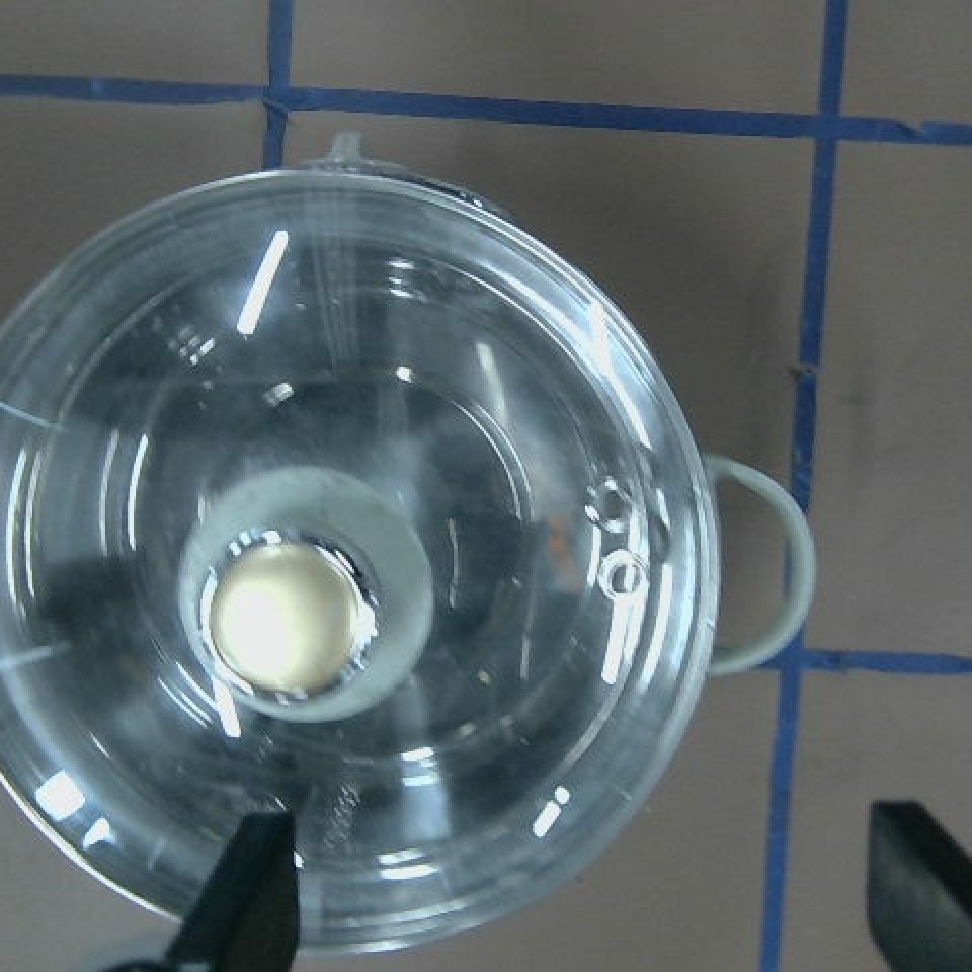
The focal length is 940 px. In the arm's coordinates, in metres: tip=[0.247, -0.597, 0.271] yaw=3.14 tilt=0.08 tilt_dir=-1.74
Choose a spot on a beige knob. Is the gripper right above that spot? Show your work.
Beige knob: at (288, 606)
Spot straight below the gripper: (531, 613)
Error right in the picture ~ -0.064 m
Error up in the picture ~ 0.028 m
Picture right, in the arm's axes = (cos(yaw), sin(yaw)) = (cos(3.14), sin(3.14)) = (-1.000, 0.002)
Picture up, in the arm's axes = (-sin(yaw), cos(yaw)) = (-0.002, -1.000)
Move = error right * picture right + error up * picture up = -0.064 * (-1.000, 0.002) + 0.028 * (-0.002, -1.000) = (0.064, -0.028) m
Target = tip + move = (0.247, -0.597) + (0.064, -0.028) = (0.311, -0.625) m
Distance to move = sqrt(0.064**2 + (-0.028)**2) = 0.070 m
Lined up (within 0.02 m)? 0.070 >= 0.02, so no
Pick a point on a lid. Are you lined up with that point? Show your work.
Lid: at (325, 517)
Spot straight below the gripper: (531, 613)
Error right in the picture ~ -0.059 m
Error up in the picture ~ 0.048 m
Picture right, in the arm's axes = (cos(yaw), sin(yaw)) = (cos(3.14), sin(3.14)) = (-1.000, 0.002)
Picture up, in the arm's axes = (-sin(yaw), cos(yaw)) = (-0.002, -1.000)
Move = error right * picture right + error up * picture up = -0.059 * (-1.000, 0.002) + 0.048 * (-0.002, -1.000) = (0.059, -0.048) m
Target = tip + move = (0.247, -0.597) + (0.059, -0.048) = (0.306, -0.645) m
Distance to move = sqrt(0.059**2 + (-0.048)**2) = 0.076 m
Lined up (within 0.02 m)? 0.076 >= 0.02, so no
